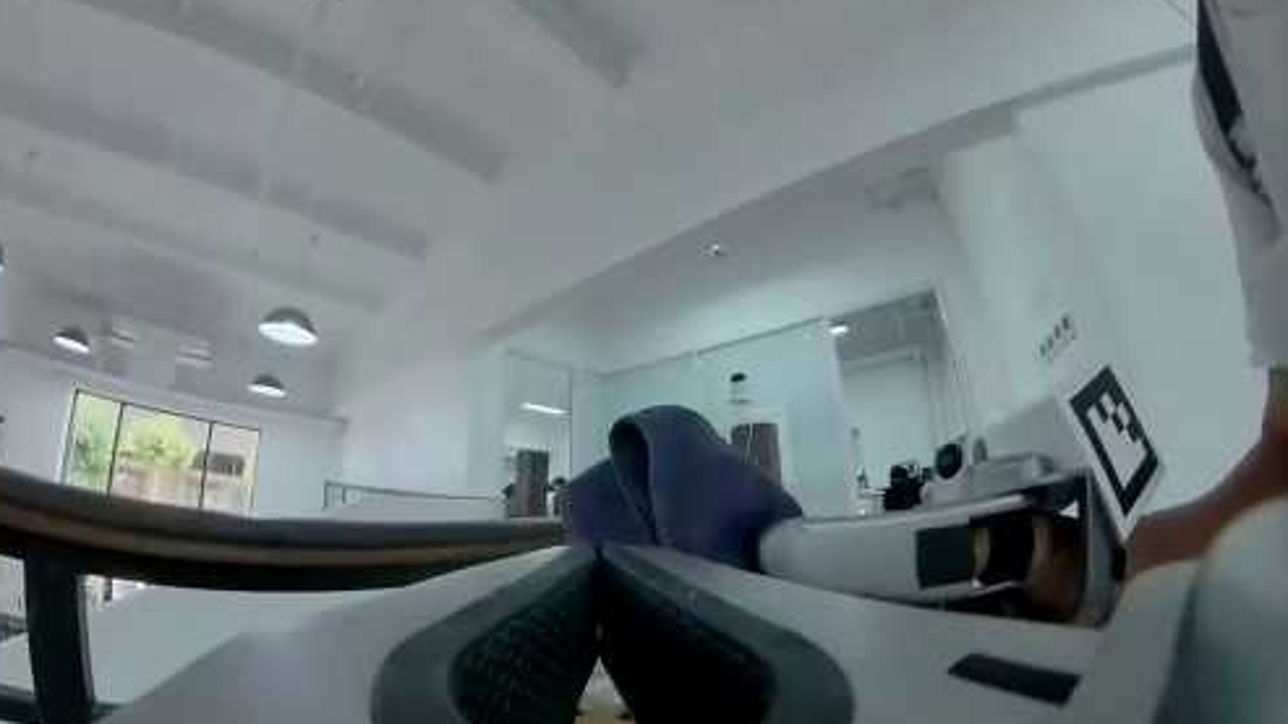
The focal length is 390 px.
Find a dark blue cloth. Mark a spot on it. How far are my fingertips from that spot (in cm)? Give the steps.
Where the fingertips would meet: at (624, 542), depth ≈ 11.0 cm
Dark blue cloth: at (677, 487), depth ≈ 13.3 cm
Ahead = object depth - fingertip depth = 13.3 - 11.0 = 2.3 cm
Right of the fingertips ≈ 2.0 cm
Down from the fingertips ≈ -0.9 cm
Straight-line distance = √(ahead² + right² + down²) = √(2.3² + 2.0² + (-0.9)²) = 3.2 cm
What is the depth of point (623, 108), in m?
2.835
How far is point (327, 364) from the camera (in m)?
6.434
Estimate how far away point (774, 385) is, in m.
4.102
